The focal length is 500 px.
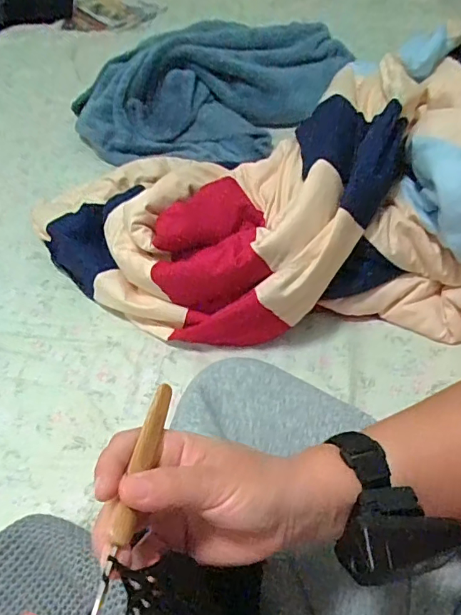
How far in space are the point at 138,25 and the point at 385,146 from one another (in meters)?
1.02

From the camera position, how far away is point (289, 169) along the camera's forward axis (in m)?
0.66

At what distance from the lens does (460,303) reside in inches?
25.28

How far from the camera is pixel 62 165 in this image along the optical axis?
0.99 metres

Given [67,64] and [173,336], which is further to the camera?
[67,64]

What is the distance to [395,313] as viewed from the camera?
683mm

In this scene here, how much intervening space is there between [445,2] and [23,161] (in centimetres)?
118.3

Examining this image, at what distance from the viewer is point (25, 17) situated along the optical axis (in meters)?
1.47

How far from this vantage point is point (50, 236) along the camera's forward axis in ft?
2.62

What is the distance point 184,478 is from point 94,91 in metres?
1.03

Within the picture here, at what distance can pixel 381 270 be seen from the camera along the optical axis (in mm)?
659

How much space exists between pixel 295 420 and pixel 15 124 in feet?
3.15

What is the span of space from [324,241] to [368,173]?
13.4cm

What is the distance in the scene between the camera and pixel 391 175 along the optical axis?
0.66 m

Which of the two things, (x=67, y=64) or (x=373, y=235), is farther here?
(x=67, y=64)

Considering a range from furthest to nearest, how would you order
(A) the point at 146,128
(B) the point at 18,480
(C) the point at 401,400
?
(A) the point at 146,128 → (C) the point at 401,400 → (B) the point at 18,480

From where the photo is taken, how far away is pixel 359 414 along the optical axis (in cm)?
46.2

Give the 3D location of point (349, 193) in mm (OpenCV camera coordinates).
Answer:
(156, -146, 674)

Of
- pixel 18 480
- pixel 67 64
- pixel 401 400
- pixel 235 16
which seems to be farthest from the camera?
pixel 235 16

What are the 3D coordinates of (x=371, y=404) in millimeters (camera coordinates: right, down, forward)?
(175, 121, 607)

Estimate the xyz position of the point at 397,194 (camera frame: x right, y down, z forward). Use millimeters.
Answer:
(214, -142, 661)

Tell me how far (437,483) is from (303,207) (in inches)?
14.38

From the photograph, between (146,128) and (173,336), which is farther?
(146,128)
